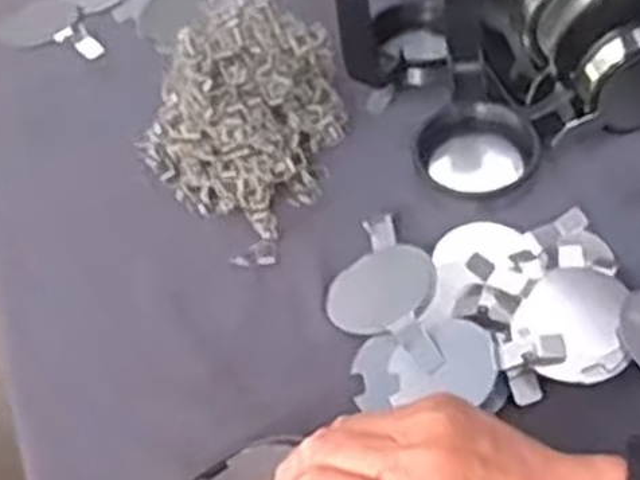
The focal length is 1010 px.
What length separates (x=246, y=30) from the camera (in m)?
0.570

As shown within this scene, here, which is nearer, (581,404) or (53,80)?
(581,404)

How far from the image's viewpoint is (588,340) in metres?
0.465

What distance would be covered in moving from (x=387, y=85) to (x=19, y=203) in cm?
22.5

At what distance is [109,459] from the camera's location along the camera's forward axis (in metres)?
0.488

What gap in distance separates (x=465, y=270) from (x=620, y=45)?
0.167 m

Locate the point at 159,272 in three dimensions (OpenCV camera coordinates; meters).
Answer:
(-0.085, 0.018, 0.564)

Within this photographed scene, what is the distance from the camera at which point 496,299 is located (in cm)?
49.3

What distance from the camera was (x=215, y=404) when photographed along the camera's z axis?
50.5 centimetres

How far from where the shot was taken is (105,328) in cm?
54.3

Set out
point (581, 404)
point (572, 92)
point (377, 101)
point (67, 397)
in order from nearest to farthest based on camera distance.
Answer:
point (581, 404), point (67, 397), point (572, 92), point (377, 101)

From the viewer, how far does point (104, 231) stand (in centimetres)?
58.8

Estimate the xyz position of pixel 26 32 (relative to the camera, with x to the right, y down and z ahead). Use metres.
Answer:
(-0.193, -0.137, 0.722)

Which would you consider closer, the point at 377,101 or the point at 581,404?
the point at 581,404

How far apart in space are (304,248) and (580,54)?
0.192 meters

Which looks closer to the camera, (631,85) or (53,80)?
(631,85)

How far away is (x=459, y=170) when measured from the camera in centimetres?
68.7

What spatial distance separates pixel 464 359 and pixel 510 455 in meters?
0.121

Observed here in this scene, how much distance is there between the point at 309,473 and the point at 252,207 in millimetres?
248

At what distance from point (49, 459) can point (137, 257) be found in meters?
0.127

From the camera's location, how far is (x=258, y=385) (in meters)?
0.508

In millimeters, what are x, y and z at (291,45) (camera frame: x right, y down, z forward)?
(-14, -108, 578)

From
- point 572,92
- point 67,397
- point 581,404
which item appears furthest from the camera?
point 572,92
